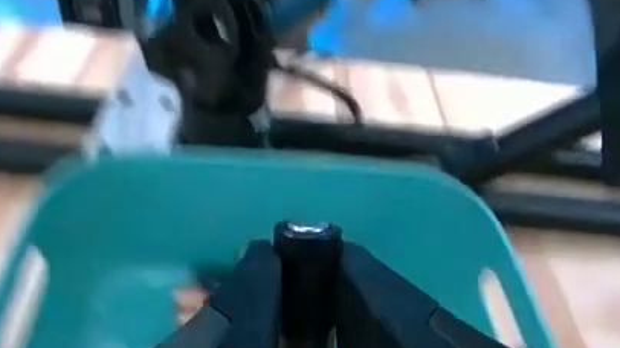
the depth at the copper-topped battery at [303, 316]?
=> 3.7 in.
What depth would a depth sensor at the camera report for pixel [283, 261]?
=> 3.7 in.
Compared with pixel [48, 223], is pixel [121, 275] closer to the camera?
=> Nope.
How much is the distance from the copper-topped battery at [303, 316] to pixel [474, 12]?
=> 98.6 in.
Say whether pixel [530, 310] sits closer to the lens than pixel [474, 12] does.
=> Yep.
